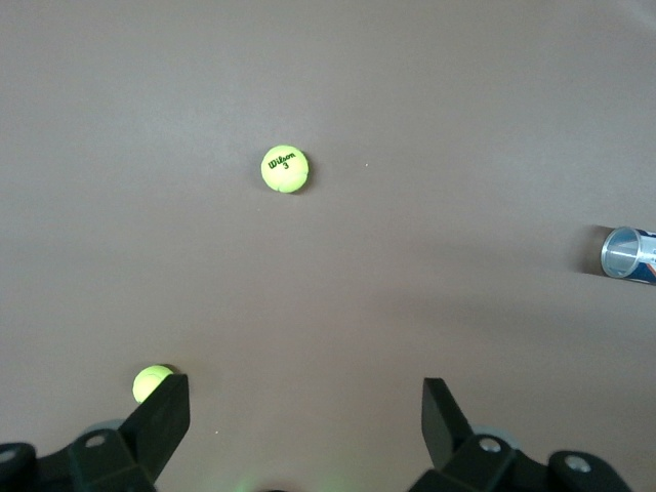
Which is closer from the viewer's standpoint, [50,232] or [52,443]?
[50,232]

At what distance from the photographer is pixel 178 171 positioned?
2.088 ft

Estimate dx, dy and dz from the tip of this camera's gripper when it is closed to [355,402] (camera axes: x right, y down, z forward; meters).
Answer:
(0.052, 0.200, 0.521)

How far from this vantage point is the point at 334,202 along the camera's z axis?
2.071 feet

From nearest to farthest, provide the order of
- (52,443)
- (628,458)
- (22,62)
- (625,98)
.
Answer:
1. (625,98)
2. (22,62)
3. (628,458)
4. (52,443)

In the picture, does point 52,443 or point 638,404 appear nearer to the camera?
point 638,404

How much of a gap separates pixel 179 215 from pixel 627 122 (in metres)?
0.706

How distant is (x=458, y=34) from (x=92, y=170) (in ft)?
2.002

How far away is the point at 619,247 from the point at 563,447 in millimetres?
358

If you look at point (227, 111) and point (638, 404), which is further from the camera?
point (638, 404)

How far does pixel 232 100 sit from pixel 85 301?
1.397 feet

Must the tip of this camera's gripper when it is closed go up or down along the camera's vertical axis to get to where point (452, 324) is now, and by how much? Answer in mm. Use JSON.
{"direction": "down", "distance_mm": 60}

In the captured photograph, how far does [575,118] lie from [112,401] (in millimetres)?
904

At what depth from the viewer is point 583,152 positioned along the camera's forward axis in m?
0.599

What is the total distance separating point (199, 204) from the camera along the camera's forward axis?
64.3cm

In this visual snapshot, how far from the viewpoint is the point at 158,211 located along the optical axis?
0.649 metres

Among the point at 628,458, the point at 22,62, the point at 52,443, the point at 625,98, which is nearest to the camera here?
the point at 625,98

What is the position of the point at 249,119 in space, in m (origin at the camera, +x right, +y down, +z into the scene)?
(-0.127, -0.204, 0.617)

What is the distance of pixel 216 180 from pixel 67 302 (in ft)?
1.133

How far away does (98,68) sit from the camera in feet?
2.022

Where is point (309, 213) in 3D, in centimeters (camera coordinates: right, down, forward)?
(-3.5, -5.9, 63.7)

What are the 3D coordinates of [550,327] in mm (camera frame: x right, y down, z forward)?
(360, 126, 646)

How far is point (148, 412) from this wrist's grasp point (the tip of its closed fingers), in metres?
0.063

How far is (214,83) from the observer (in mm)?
611

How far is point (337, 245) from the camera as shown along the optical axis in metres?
0.642

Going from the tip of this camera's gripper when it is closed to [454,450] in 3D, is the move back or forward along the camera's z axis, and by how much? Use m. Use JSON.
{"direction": "back", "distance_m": 0.044}

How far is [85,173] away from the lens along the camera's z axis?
645mm
